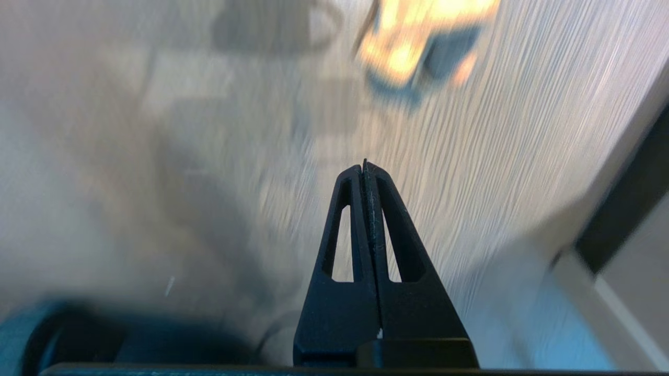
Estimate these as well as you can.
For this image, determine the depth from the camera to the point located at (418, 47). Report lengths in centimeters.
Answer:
About 29 cm.
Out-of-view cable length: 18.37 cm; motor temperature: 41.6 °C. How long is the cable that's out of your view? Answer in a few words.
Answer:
18.37 cm
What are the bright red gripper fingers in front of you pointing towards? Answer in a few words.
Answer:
They're black, not red.
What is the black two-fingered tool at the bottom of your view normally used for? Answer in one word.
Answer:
Gripping
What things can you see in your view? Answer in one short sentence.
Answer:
I can see black gripper fingers, a wood-grained surface with shadows, a blurry yellow and blue item, and dark and pale shapes at the edges.
